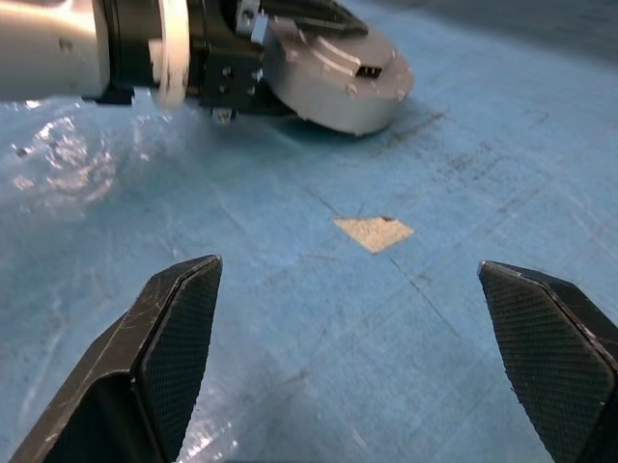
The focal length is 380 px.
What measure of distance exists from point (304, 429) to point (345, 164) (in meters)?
0.14

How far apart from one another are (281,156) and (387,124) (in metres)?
0.08

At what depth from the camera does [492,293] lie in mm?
95

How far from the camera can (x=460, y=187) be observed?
0.20m

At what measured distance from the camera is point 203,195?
20.1 cm

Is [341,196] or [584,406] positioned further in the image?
[341,196]

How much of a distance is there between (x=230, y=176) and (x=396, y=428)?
149 mm

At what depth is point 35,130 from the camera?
0.837 ft

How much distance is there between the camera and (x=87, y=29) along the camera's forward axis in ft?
0.49

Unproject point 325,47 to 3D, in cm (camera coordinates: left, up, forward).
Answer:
(-1.1, 9.9, 20.3)

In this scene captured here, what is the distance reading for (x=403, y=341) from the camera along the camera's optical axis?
13.8cm

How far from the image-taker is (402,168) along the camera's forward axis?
0.701ft

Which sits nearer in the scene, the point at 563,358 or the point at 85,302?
the point at 563,358

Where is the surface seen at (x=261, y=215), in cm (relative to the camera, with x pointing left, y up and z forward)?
(2.1, 0.8, 18.8)

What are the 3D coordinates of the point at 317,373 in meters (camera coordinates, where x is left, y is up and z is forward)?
(-0.004, -0.049, 0.131)

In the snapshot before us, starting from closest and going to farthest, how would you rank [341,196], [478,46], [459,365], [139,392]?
[139,392] < [459,365] < [341,196] < [478,46]

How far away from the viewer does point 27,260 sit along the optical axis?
172 millimetres

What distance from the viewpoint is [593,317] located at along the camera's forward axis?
0.07 m

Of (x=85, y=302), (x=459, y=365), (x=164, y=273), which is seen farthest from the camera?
(x=85, y=302)

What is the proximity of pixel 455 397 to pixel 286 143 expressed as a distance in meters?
0.17

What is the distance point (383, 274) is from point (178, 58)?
13.2 centimetres

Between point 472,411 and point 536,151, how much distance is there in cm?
16.7

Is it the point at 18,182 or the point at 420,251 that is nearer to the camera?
the point at 420,251
